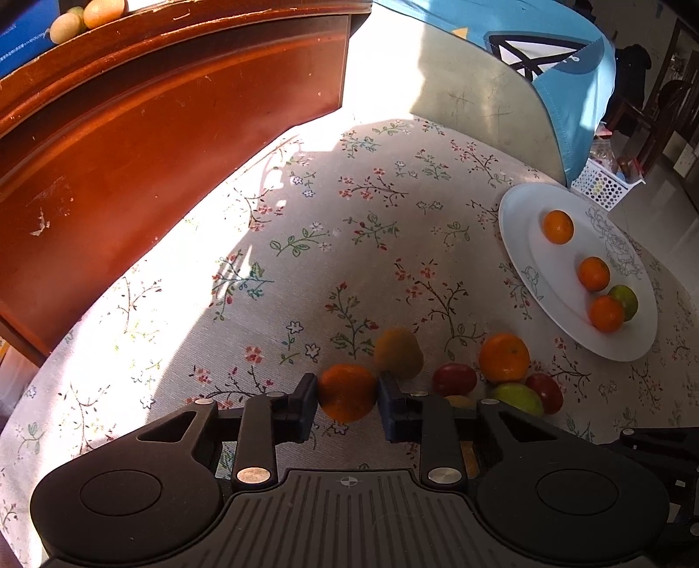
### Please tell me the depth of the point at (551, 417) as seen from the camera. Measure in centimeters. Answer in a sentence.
In camera coordinates, the point at (551, 417) has a depth of 18 centimeters.

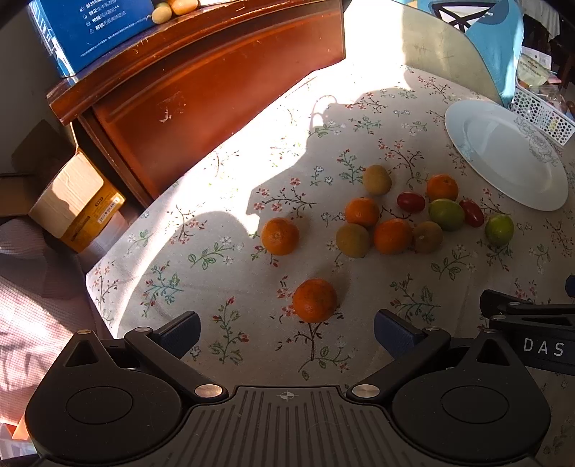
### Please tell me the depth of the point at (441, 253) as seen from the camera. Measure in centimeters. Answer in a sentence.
In camera coordinates, the point at (441, 253) has a depth of 21 centimeters.

